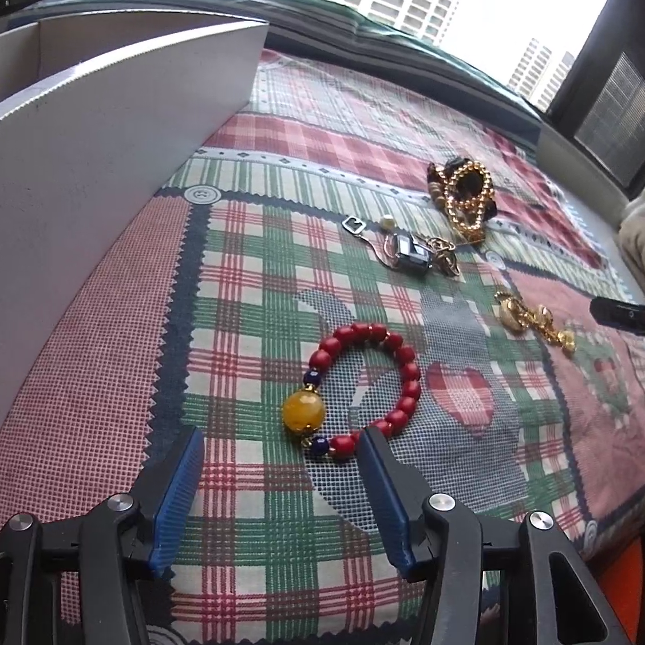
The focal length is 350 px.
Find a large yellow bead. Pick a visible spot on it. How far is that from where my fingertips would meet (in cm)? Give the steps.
Where the fingertips would meet: pixel (277, 435), depth ~ 13.1 cm
Large yellow bead: pixel (304, 410), depth ~ 13.1 cm
Forward = object depth - fingertip depth = 13.1 - 13.1 = 0.0 cm
Right of the fingertips ~ 1.0 cm
Down from the fingertips ~ -1.0 cm
Straight-line distance = sqrt(forward**2 + right**2 + down**2) = sqrt(0.0**2 + 1.0**2 + (-1.0)**2) = 1.4 cm
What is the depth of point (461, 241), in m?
0.252
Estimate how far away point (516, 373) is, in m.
0.191
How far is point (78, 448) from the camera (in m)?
0.112
